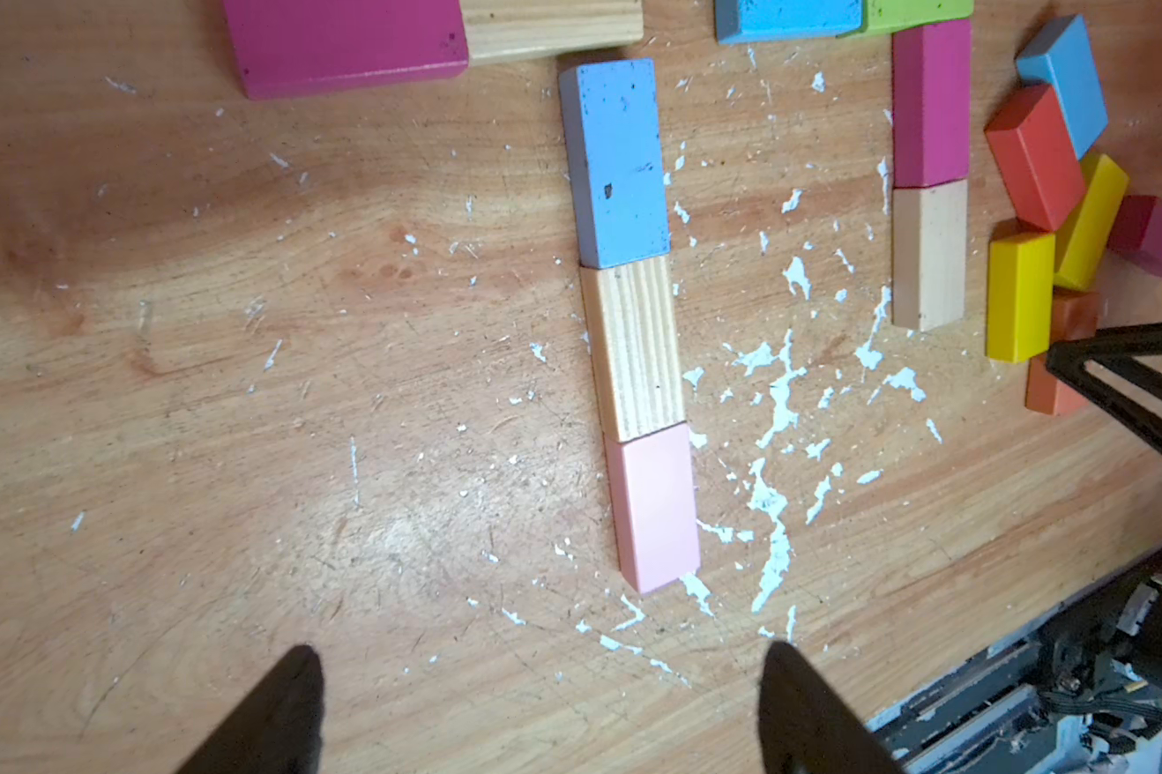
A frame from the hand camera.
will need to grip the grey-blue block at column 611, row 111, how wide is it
Approx. 3.1 centimeters.
